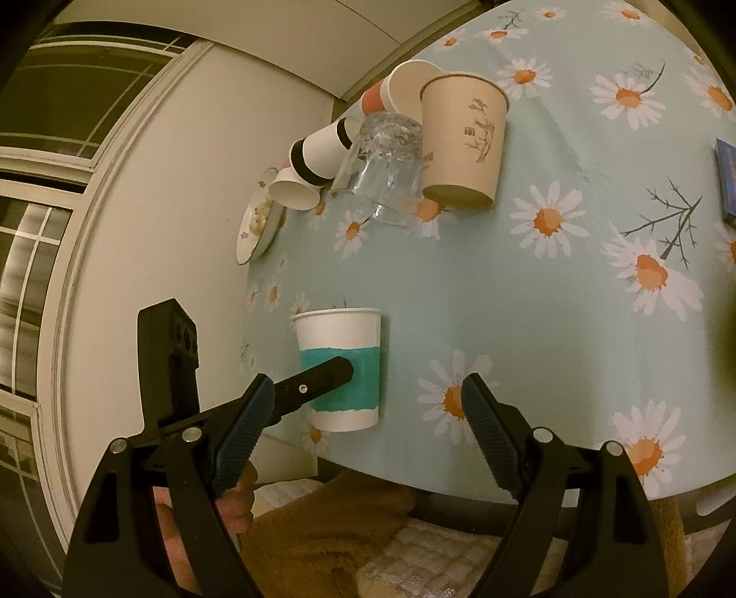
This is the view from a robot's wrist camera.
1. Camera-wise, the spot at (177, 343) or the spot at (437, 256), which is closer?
spot at (177, 343)
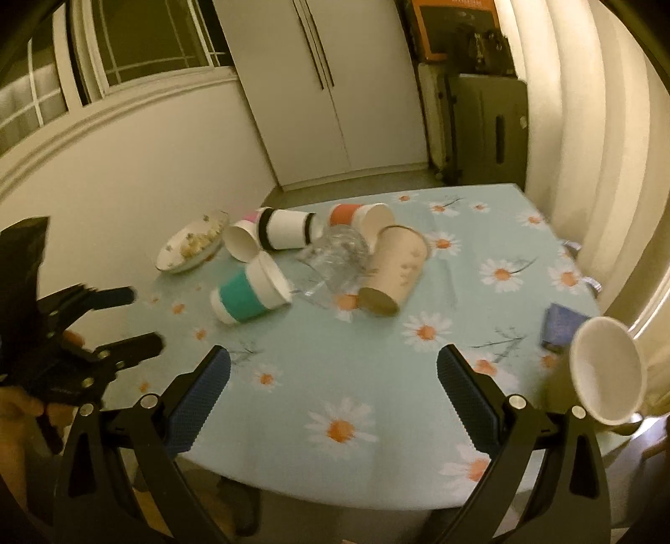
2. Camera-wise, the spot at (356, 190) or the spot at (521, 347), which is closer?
spot at (521, 347)
